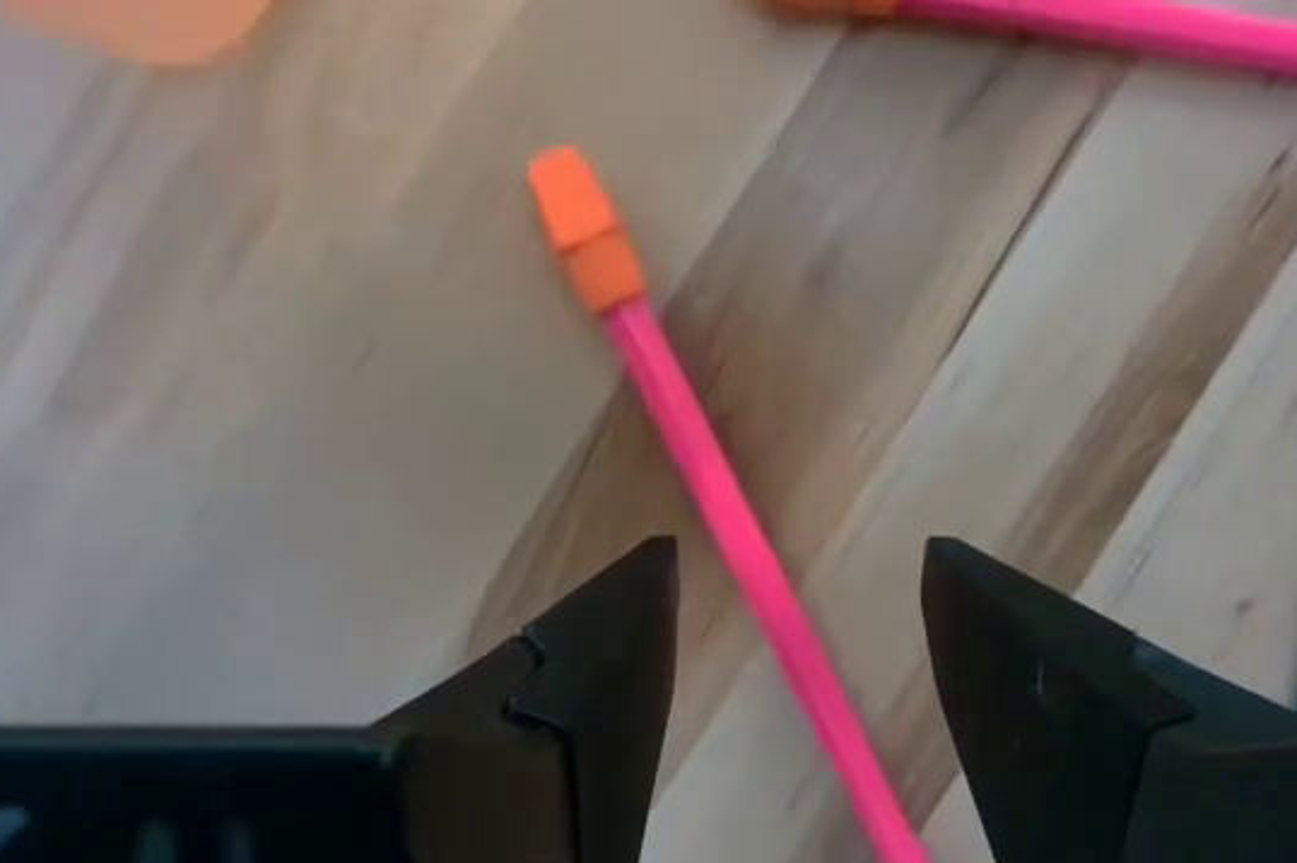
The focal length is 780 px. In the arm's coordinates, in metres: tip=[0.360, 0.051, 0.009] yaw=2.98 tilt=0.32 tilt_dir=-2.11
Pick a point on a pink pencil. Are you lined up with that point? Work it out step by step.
Pink pencil: pixel (688, 459)
Where the gripper would land: (789, 549)
Error right in the picture ≈ -0.017 m
Error up in the picture ≈ 0.016 m
Picture right, in the arm's axes = (cos(yaw), sin(yaw)) = (cos(2.98), sin(2.98)) = (-0.987, 0.161)
Picture up, in the arm's axes = (-sin(yaw), cos(yaw)) = (-0.161, -0.987)
Move = error right × picture right + error up × picture up = -0.017 × (-0.987, 0.161) + 0.016 × (-0.161, -0.987) = (0.014, -0.019) m
Goal = tip + move = (0.360, 0.051) + (0.014, -0.019) = (0.374, 0.032) m
Length of the move = √(0.014² + (-0.019)²) = 0.024 m
Lined up (within 0.02 m)? 0.024 ≥ 0.02, so no
